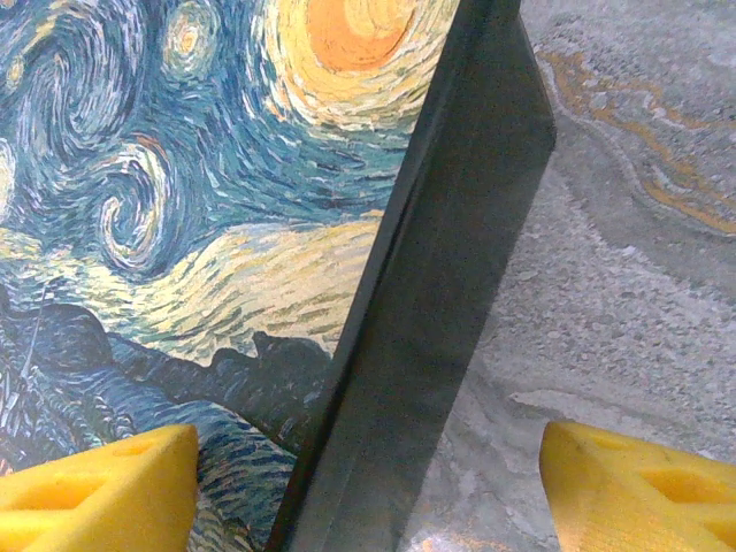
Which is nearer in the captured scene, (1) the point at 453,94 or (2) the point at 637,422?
(1) the point at 453,94

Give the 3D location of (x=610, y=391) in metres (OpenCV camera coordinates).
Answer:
(0.071, 0.034, 0.131)

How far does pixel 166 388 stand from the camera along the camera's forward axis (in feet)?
0.326

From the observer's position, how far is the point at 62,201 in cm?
12.7

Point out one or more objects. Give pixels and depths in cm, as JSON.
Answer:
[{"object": "Starry Night painted box", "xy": [208, 230], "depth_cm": 9.7}]

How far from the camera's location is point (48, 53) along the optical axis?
139mm

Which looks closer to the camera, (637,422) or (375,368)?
(375,368)

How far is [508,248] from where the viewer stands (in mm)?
143

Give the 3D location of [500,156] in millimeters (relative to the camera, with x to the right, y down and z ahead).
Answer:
(30, -28, 104)

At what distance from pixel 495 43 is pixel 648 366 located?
0.329 feet

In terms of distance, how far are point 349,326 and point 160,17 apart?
0.095 meters

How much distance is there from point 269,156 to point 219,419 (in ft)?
0.177

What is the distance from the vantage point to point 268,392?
0.278ft

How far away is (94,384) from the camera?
11.2 cm

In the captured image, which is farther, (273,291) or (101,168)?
(101,168)

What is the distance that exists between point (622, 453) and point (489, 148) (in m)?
0.063

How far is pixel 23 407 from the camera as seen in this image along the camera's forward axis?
0.127m

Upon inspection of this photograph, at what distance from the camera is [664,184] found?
129 millimetres
